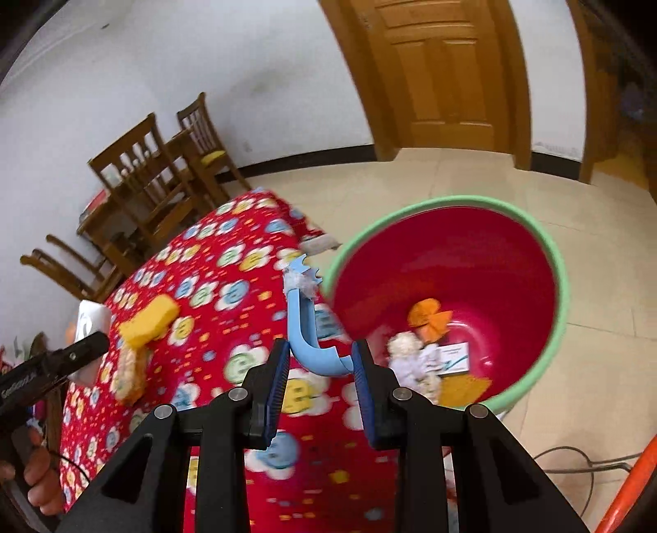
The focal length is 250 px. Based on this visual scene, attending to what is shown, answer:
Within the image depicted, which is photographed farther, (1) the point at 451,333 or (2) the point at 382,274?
(1) the point at 451,333

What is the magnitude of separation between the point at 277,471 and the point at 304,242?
1.429 ft

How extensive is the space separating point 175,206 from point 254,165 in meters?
1.121

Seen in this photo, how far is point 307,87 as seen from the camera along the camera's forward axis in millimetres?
1263

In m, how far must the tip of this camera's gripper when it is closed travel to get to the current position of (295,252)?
0.149

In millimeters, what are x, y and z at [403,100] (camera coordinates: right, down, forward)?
(505, -1137, 1249)

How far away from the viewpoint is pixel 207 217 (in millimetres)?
420

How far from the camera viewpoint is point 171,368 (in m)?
0.210

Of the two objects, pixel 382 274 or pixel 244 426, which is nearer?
pixel 244 426

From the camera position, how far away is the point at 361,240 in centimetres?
28.8

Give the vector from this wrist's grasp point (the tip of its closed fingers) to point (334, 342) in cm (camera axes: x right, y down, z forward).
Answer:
(0.7, 0.7, 4.5)

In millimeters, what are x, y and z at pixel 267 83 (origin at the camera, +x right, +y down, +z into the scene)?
(-383, -1353, 1322)

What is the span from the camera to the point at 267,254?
0.264 m

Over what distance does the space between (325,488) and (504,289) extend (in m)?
0.311

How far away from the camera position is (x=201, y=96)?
1237 millimetres

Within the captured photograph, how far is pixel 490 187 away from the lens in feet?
3.310

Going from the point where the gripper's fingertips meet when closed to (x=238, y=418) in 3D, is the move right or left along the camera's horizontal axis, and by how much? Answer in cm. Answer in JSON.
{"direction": "left", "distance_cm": 2.7}

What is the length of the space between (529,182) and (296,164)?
1635mm

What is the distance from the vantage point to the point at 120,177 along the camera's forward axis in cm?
82.3

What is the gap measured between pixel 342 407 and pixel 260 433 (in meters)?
0.086

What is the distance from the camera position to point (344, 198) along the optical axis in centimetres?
136.5

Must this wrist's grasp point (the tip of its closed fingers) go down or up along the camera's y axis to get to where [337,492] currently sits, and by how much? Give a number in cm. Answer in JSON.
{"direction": "down", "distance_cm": 7.9}

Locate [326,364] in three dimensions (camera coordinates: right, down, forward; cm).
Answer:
(0.1, 3.7, 10.8)

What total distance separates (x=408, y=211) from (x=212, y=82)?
211.8 centimetres

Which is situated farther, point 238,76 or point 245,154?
point 245,154

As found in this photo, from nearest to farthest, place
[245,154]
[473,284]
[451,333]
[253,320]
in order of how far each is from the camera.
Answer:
[253,320]
[473,284]
[451,333]
[245,154]

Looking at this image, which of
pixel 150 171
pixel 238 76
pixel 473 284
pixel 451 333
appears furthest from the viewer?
pixel 238 76
